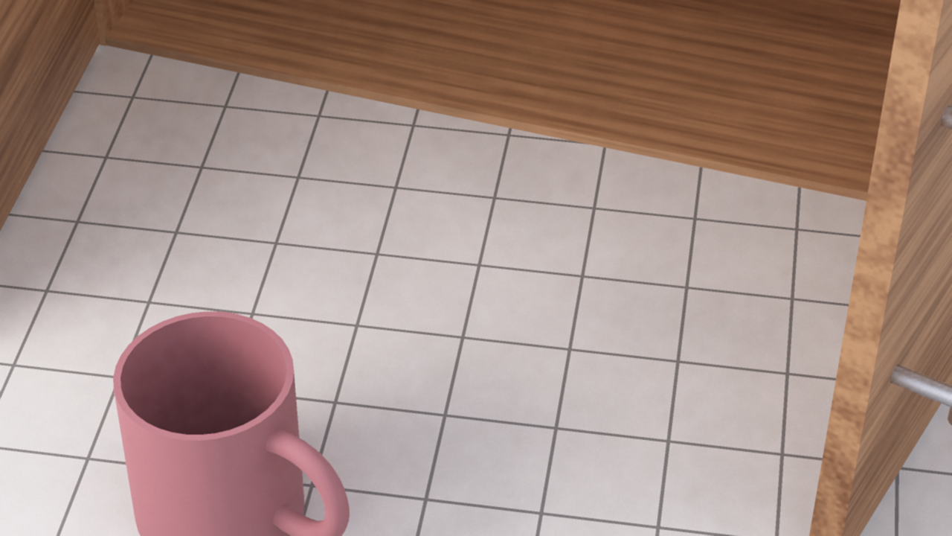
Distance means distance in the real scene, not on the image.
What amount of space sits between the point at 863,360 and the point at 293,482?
0.245m

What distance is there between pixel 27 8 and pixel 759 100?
1.248 feet

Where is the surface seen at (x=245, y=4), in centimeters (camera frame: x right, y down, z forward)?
(-12.9, -14.7, 117.0)

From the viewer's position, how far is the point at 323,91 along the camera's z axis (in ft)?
3.681

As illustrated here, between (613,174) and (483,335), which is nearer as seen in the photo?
(483,335)

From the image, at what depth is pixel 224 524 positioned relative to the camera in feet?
2.826

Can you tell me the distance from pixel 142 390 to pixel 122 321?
0.117 meters

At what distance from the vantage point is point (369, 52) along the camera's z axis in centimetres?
113.8

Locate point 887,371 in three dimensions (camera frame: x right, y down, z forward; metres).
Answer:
(0.161, 0.041, 0.818)

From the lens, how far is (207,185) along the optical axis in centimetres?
106.5

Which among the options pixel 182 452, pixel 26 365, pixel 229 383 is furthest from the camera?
pixel 26 365

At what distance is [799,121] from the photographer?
1095 millimetres

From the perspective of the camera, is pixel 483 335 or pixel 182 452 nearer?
pixel 182 452

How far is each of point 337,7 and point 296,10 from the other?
2.3 cm

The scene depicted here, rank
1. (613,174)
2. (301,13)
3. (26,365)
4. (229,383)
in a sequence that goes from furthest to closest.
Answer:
(301,13) → (613,174) → (26,365) → (229,383)

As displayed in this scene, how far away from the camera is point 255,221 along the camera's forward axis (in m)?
1.045

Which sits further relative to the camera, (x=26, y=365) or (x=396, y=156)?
(x=396, y=156)

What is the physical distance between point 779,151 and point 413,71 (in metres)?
0.201

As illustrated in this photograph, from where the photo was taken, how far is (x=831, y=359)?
975mm

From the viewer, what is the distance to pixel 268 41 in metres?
1.145

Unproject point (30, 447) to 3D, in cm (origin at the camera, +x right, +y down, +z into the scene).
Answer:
(-19.8, 8.0, 93.3)

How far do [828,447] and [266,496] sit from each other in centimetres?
22.9

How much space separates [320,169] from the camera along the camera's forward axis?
3.525ft
